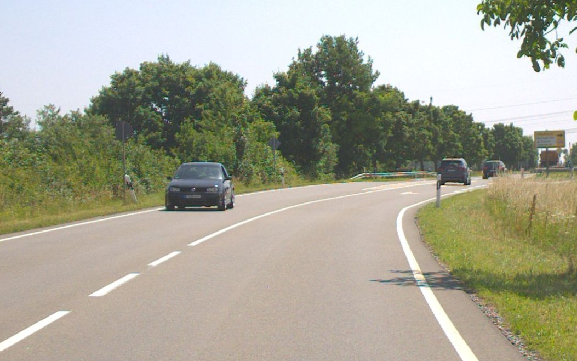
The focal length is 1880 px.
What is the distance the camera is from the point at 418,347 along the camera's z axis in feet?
49.3

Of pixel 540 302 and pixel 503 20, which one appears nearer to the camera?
pixel 540 302

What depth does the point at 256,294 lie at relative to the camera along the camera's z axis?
20.4 m

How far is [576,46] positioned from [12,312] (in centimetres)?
1070

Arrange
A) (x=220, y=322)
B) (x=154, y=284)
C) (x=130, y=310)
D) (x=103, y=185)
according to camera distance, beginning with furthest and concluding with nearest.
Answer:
(x=103, y=185), (x=154, y=284), (x=130, y=310), (x=220, y=322)

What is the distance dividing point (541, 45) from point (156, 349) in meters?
10.8

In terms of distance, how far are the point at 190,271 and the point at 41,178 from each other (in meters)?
30.3

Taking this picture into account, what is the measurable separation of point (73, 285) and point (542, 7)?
22.6 ft

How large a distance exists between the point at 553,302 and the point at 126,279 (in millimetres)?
5627

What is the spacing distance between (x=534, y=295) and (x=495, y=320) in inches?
125

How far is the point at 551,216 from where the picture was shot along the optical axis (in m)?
35.6

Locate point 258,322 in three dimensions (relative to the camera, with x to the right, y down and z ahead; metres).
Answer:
(-0.27, 1.29, 17.30)

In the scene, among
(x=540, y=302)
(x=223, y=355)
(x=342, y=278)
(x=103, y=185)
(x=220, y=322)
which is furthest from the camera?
(x=103, y=185)

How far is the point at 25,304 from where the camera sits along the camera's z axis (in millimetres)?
19049

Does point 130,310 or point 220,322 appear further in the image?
point 130,310

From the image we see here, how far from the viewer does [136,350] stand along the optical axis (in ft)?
49.1

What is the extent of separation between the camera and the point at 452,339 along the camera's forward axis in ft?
52.1

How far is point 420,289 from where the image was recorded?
70.6ft

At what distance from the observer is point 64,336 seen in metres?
15.7

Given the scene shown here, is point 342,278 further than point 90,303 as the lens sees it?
Yes

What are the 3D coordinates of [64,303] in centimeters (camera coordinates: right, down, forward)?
(-228, 124, 1917)

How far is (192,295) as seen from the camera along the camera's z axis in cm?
2028

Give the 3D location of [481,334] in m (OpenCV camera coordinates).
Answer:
(1.66, 1.32, 16.17)
